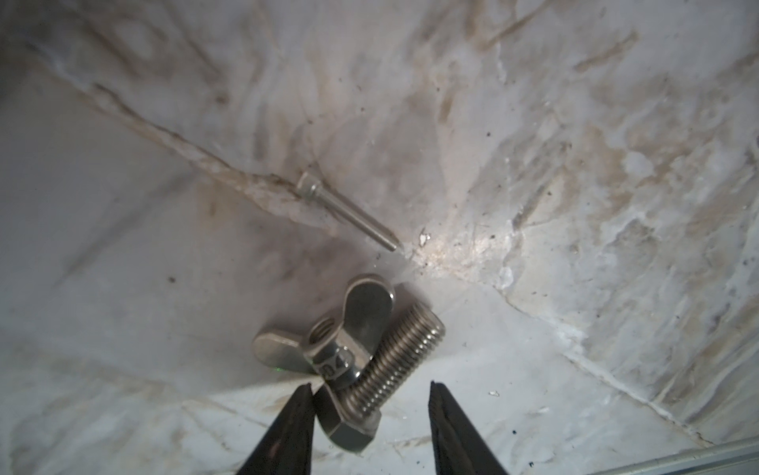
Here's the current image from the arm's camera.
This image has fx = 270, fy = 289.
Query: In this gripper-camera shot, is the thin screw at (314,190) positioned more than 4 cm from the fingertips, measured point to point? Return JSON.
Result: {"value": true}
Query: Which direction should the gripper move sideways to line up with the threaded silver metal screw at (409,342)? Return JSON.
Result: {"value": "right"}
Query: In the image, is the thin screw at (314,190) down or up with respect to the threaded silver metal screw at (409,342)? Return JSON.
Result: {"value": "up"}
